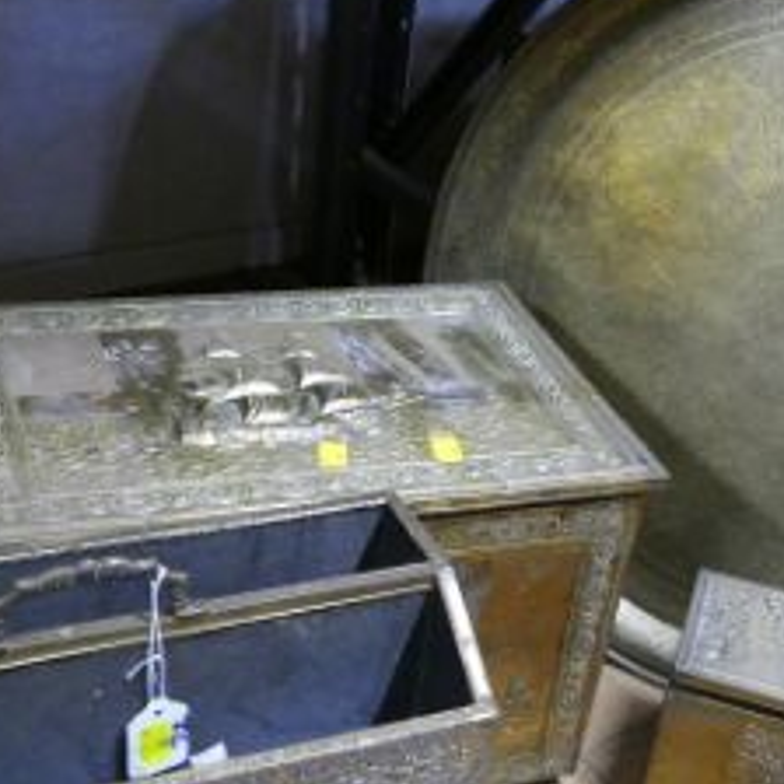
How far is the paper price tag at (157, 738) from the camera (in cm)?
90.8
